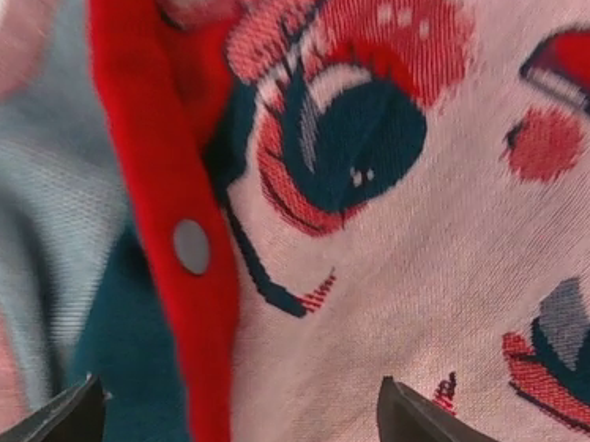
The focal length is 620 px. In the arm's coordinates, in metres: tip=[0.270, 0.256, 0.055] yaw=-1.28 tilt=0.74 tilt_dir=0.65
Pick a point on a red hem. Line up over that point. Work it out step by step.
Red hem: pixel (141, 123)
Going straight down, the gripper lands at: (281, 356)
Error right in the image ≈ -0.032 m
Error up in the image ≈ 0.066 m
Image right, in the arm's axes = (cos(yaw), sin(yaw)) = (cos(-1.28), sin(-1.28)) = (0.287, -0.958)
Image up, in the arm's axes = (-sin(yaw), cos(yaw)) = (0.958, 0.287)
Move = error right * image right + error up * image up = -0.032 * (0.287, -0.958) + 0.066 * (0.958, 0.287) = (0.054, 0.050) m
Goal = tip + move = (0.270, 0.256) + (0.054, 0.050) = (0.324, 0.306) m
Distance to move = sqrt(0.054^2 + 0.050^2) = 0.074 m
Lined up before the move (within 0.02 m)? 0.074 >= 0.02, so no
